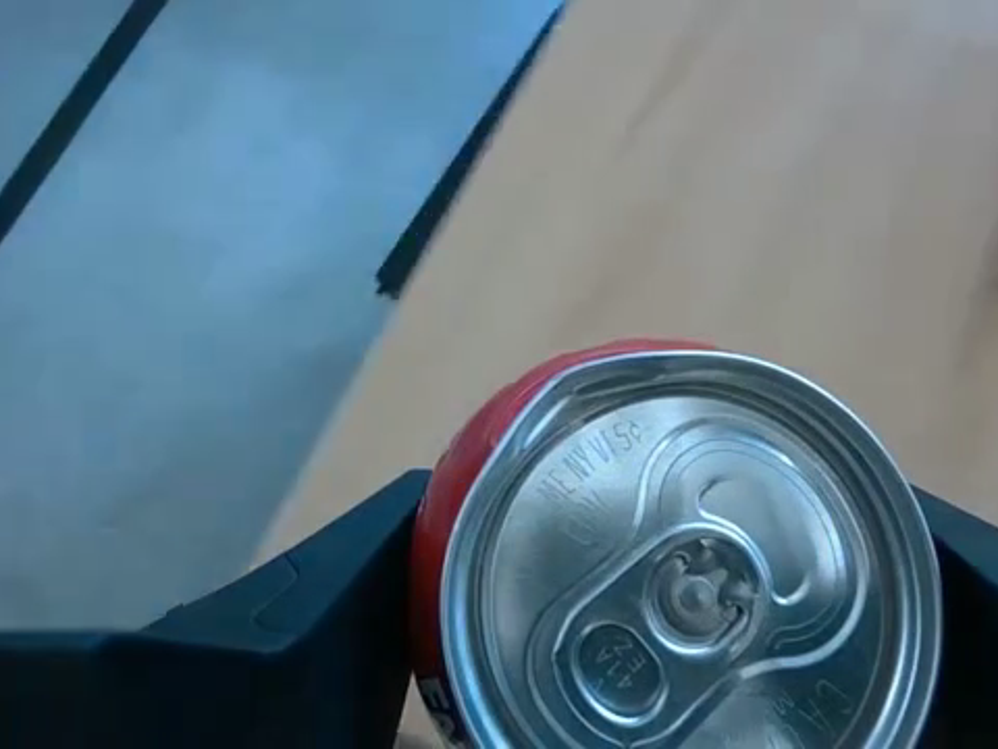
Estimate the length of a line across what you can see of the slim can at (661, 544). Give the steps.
Physical size ≈ 5.9 cm
Edges: (414, 545), (929, 543)
Apparent size = sqrt((929 - 414)^2 + (545 - 543)^2) = 515 px
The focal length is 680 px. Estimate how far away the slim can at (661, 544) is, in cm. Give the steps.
Distance from the camera = focal length * physical size / apparent size = 680 * 5.9 / 515 = 7.8 cm
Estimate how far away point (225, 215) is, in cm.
136.5
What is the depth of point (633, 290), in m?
0.263
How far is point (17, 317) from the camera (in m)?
1.322
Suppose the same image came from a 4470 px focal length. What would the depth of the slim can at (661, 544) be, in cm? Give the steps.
Distance from the camera = focal length * physical size / apparent size = 4470 * 5.9 / 515 = 51.2 cm
